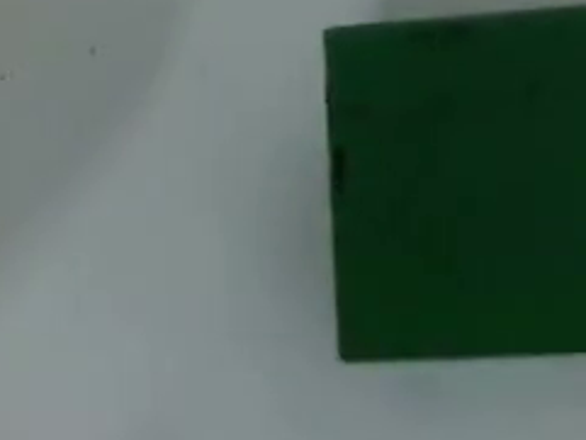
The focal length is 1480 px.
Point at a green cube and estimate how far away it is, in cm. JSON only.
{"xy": [509, 144], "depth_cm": 21.0}
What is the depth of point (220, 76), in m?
0.270
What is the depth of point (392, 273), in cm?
21.3
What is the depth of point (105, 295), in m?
0.272
